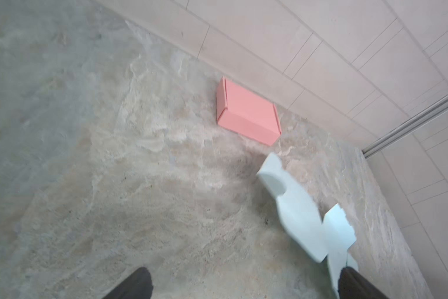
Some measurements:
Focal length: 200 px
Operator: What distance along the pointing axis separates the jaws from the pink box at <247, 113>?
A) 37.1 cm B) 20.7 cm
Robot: A
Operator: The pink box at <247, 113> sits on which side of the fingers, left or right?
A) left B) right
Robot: B
